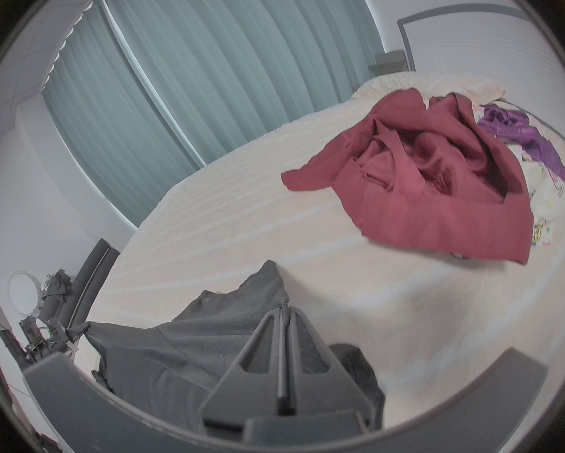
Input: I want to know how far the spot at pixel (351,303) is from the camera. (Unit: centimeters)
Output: Approximately 14.5 centimeters.
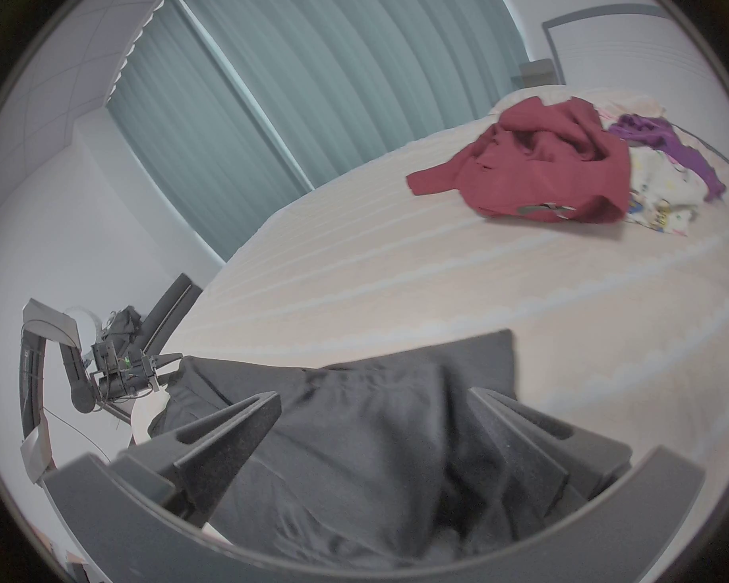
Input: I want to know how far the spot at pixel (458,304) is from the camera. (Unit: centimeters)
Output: Approximately 18.1 centimeters.
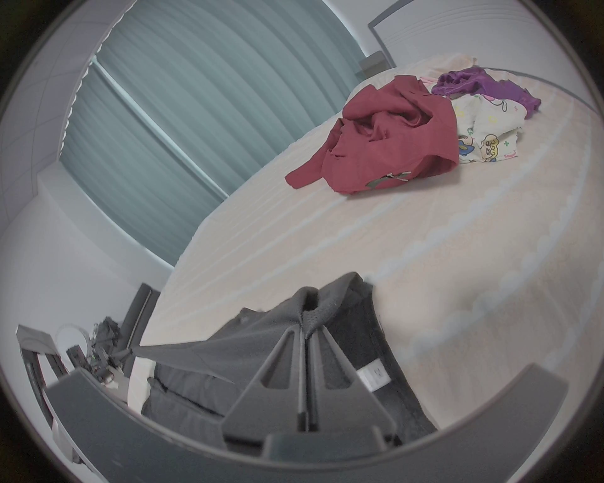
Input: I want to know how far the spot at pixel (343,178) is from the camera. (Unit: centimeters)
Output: Approximately 22.0 centimeters.
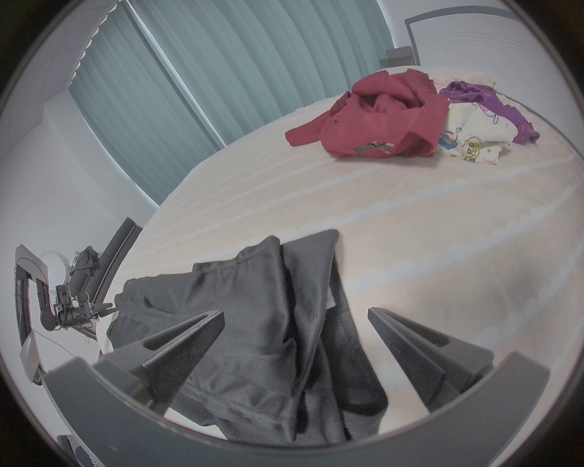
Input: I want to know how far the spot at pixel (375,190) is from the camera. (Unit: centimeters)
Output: Approximately 18.3 centimeters.
